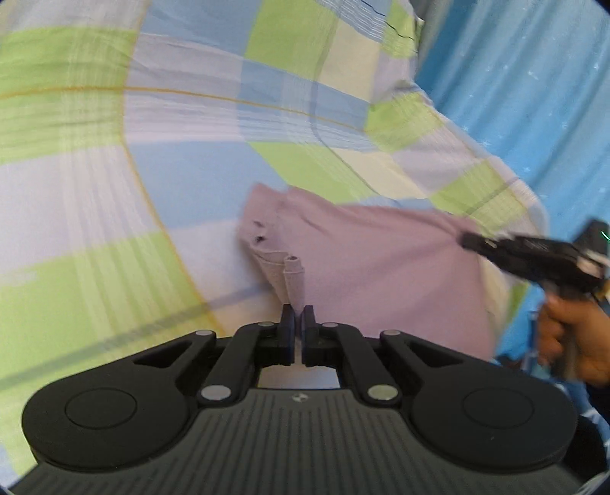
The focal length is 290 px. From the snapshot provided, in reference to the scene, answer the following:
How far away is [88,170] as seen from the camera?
211 mm

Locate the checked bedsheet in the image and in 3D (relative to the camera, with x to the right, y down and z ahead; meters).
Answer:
(152, 171), at (-0.150, -0.072, 0.252)

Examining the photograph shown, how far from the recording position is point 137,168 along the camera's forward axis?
9.62 inches

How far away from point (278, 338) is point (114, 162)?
0.255 m

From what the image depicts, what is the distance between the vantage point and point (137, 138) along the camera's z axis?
0.274 metres

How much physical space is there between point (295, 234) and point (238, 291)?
70mm

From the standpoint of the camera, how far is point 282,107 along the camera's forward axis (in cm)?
45.0

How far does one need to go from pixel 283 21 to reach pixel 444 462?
0.503 metres

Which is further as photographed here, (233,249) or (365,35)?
(365,35)

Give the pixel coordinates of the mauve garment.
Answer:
[374,262]

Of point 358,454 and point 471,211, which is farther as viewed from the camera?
point 471,211

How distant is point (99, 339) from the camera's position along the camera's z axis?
0.427 ft

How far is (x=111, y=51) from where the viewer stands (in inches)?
8.03

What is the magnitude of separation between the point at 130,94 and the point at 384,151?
526 mm

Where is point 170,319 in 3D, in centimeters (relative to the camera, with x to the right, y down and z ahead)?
(-8.3, 4.9, 16.4)

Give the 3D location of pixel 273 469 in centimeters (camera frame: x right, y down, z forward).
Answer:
(-0.5, 4.0, 3.8)

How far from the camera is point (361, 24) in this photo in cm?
45.1

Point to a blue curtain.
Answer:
(534, 95)

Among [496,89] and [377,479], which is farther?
[496,89]

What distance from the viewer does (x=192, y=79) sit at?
0.305 metres
